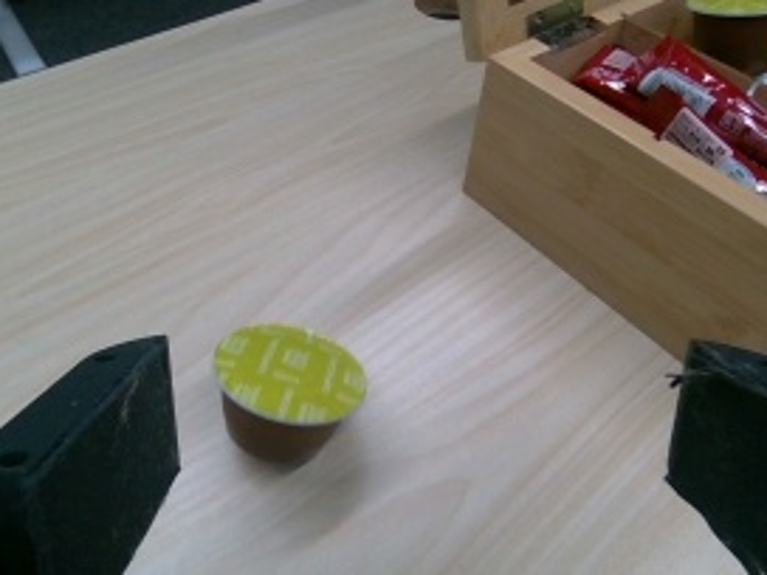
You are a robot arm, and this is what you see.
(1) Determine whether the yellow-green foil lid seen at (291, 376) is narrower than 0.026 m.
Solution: No
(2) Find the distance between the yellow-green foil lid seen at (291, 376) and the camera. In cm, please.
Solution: Approximately 20.9 cm.
